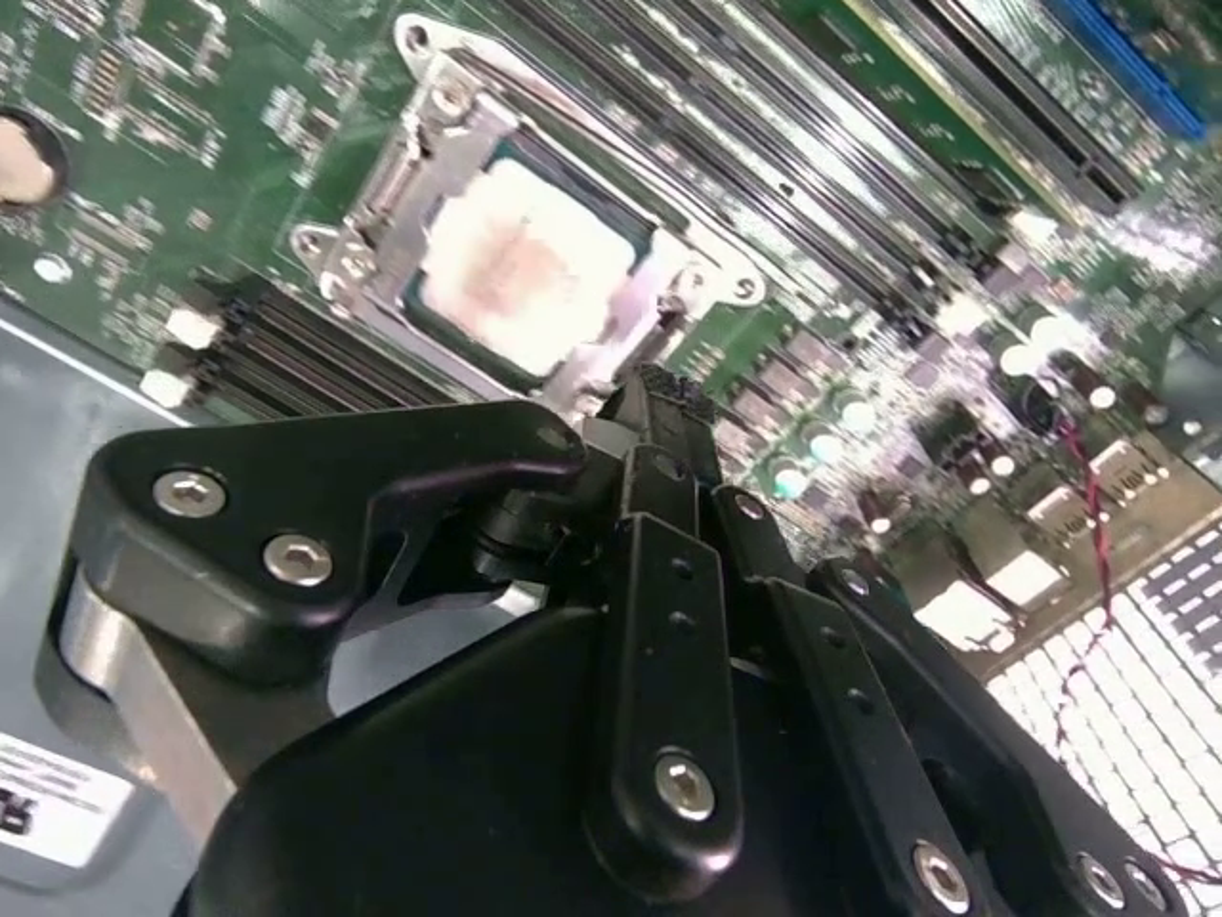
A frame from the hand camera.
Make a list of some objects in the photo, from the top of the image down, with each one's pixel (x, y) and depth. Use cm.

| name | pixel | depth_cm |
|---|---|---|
| black RAM slot | [982, 67] | 15.3 |
| blue connector slot | [1144, 85] | 16.1 |
| black RAM slot | [636, 96] | 16.6 |
| green motherboard | [949, 209] | 17.5 |
| red wire | [1072, 434] | 18.6 |

